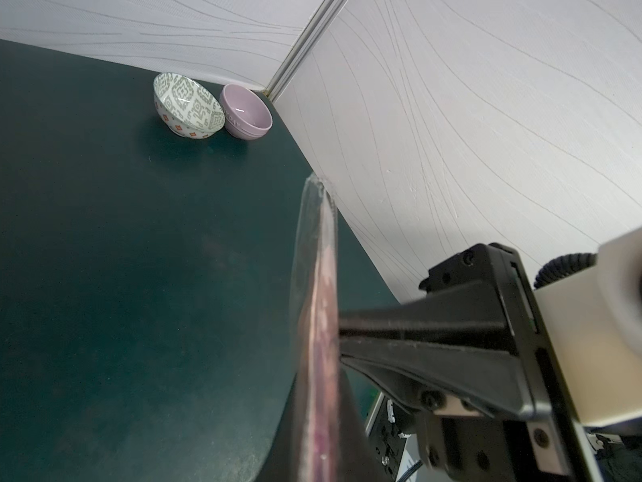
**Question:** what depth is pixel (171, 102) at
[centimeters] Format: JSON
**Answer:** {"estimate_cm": 43.5}

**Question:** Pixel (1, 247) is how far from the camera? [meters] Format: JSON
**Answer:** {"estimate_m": 0.258}

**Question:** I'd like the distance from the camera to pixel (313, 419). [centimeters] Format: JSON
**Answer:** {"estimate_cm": 6.9}

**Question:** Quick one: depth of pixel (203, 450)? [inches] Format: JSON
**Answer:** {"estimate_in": 11.7}

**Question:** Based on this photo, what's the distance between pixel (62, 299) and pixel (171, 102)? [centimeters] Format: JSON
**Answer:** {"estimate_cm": 31.3}

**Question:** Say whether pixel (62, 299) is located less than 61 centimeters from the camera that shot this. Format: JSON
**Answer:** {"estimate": true}

